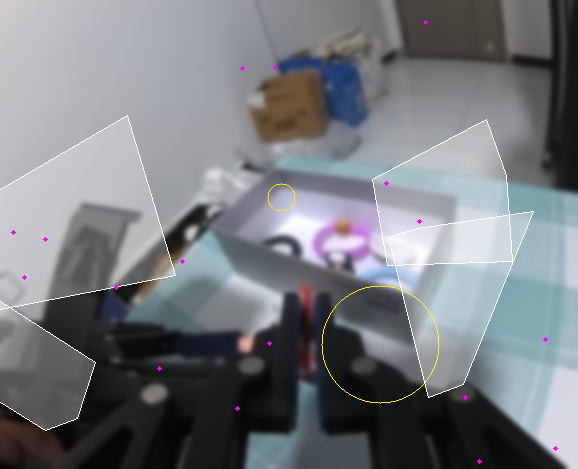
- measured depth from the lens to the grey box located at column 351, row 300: 20.3 centimeters
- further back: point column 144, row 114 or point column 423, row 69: point column 423, row 69
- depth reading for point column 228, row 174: 110.7 centimeters
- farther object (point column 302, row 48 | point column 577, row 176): point column 302, row 48
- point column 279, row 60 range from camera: 128.3 centimeters
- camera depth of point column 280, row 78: 115.3 centimeters
